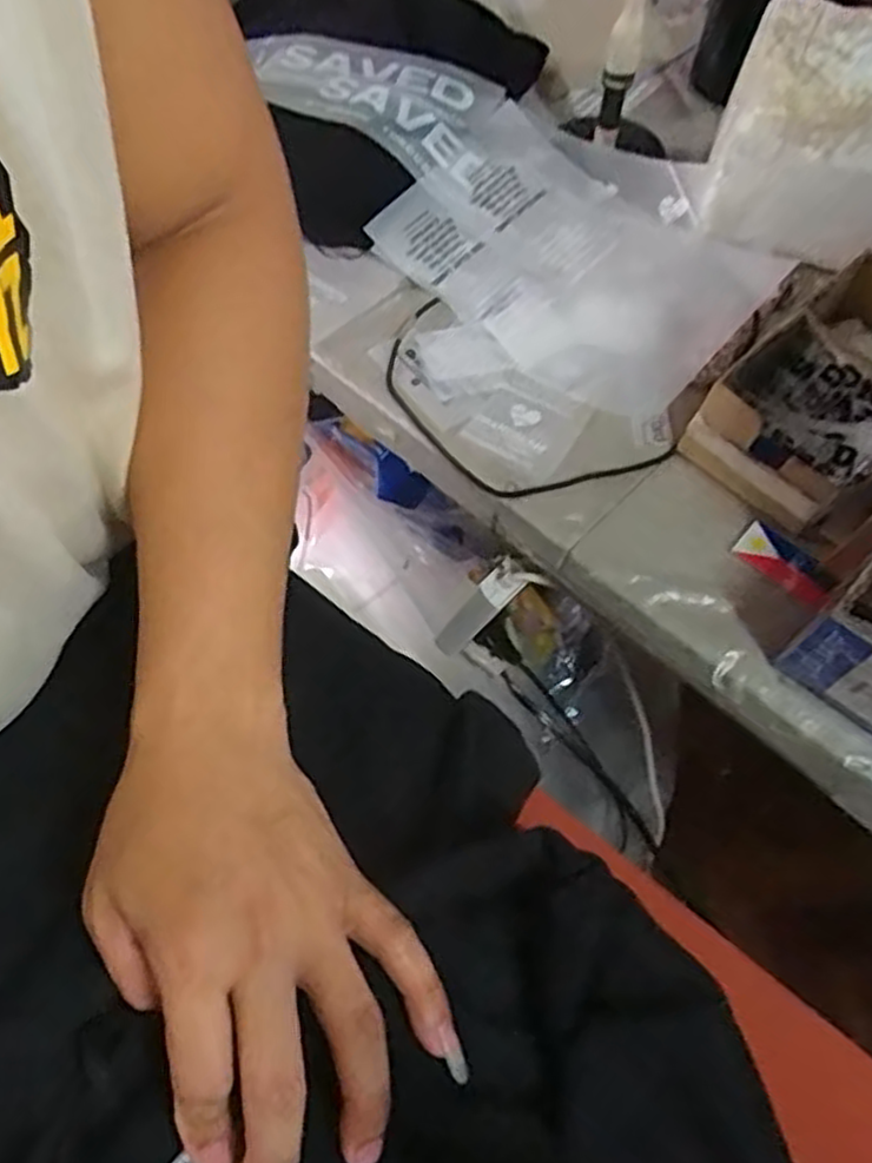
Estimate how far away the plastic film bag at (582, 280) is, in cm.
64.2
